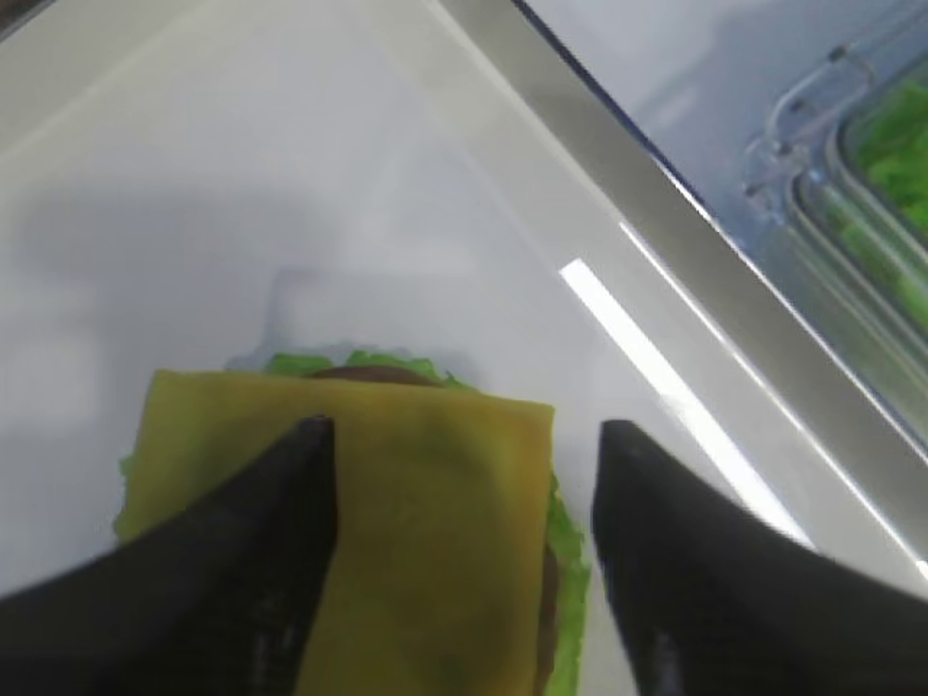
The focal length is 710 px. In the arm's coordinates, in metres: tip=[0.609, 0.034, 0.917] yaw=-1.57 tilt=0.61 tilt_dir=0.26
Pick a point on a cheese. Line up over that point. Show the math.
Cheese: at (393, 522)
Where the gripper would land: (482, 471)
Error right in the picture ≈ -0.018 m
Error up in the picture ≈ -0.010 m
Picture right, in the arm's axes = (cos(yaw), sin(yaw)) = (cos(-1.57), sin(-1.57)) = (0.001, -1.000)
Picture up, in the arm's axes = (-sin(yaw), cos(yaw)) = (1.000, 0.001)
Move = error right · picture right + error up · picture up = -0.018 · (0.001, -1.000) + (-0.010) · (1.000, 0.001) = (-0.010, 0.018) m
Goal = tip + move = (0.609, 0.034) + (-0.010, 0.018) = (0.599, 0.052) m
Length of the move = √((-0.010)² + 0.018²) = 0.021 m
Lined up before the move (within 0.02 m)? 0.021 ≥ 0.02, so no
